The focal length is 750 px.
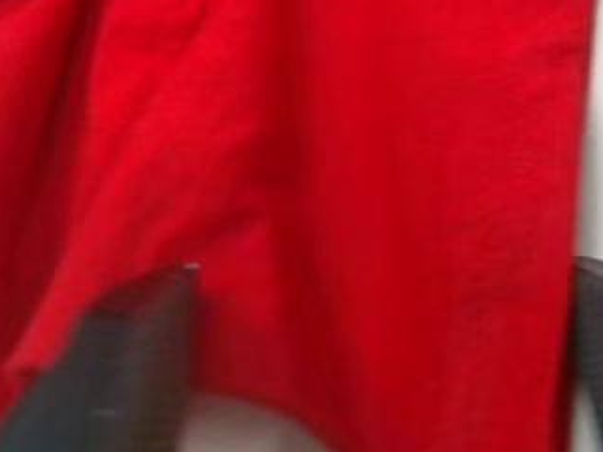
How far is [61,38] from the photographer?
0.133 m

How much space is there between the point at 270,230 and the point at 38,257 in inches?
2.00

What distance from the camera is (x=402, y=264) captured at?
10.0 centimetres

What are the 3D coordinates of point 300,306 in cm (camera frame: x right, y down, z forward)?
(0.0, 1.1, 10.1)

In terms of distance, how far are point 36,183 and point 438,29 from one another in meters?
0.076

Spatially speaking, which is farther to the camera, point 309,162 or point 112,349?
point 309,162

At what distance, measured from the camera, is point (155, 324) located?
77mm

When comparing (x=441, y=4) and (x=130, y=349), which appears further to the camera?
(x=441, y=4)

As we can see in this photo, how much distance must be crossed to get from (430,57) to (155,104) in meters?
0.042

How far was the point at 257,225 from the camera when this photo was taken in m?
0.103

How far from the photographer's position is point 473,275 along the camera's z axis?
3.75 inches

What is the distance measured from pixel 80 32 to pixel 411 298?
0.267ft

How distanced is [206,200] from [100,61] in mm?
41

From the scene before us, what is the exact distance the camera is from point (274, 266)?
0.331ft

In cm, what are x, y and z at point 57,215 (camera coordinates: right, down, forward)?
(-4.3, -0.2, 13.1)

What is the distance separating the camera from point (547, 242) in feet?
0.303

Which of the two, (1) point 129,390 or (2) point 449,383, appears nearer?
(1) point 129,390

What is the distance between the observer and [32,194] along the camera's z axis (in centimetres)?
13.4

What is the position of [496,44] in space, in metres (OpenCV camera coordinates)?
(0.027, -0.025, 0.103)

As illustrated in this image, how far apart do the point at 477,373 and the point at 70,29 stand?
94 mm

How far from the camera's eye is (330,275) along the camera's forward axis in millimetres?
103
